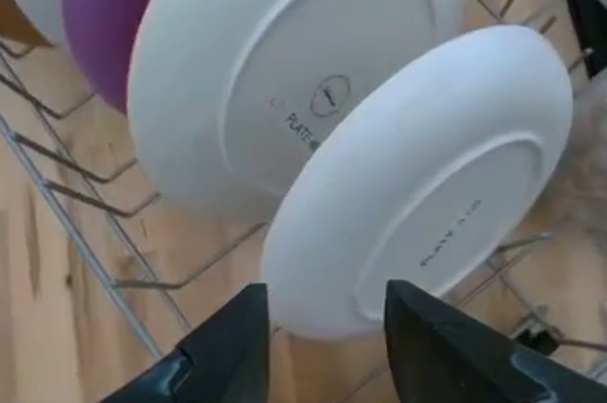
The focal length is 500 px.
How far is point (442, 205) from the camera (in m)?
0.225
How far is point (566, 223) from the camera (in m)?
0.382
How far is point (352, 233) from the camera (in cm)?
20.5
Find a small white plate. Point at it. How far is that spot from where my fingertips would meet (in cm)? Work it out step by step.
Where the fingertips would meet: pixel (323, 311), depth ≈ 10.9 cm
Small white plate: pixel (421, 182), depth ≈ 20.4 cm
Forward = object depth - fingertip depth = 20.4 - 10.9 = 9.5 cm
Right of the fingertips ≈ 4.9 cm
Down from the fingertips ≈ -3.7 cm
Total distance = √(forward² + right² + down²) = √(9.5² + 4.9² + (-3.7)²) = 11.3 cm
